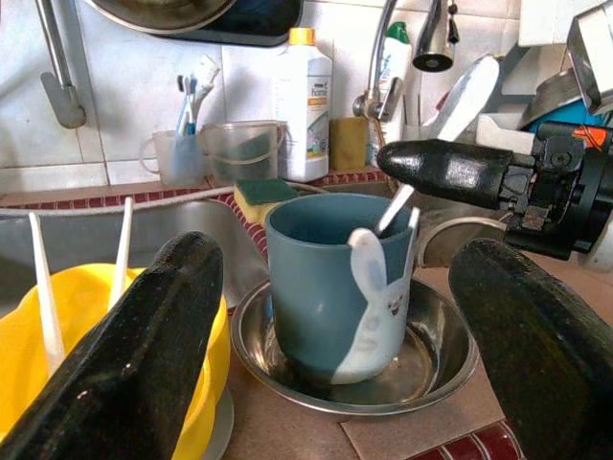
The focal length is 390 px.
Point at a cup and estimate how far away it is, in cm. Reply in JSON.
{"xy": [339, 294], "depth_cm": 19.7}
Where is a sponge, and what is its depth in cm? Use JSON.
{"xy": [256, 196], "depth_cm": 47.3}
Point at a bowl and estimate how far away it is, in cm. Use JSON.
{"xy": [435, 361], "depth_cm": 23.4}
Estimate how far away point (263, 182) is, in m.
0.522
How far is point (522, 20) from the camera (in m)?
0.647
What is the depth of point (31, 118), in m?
0.534
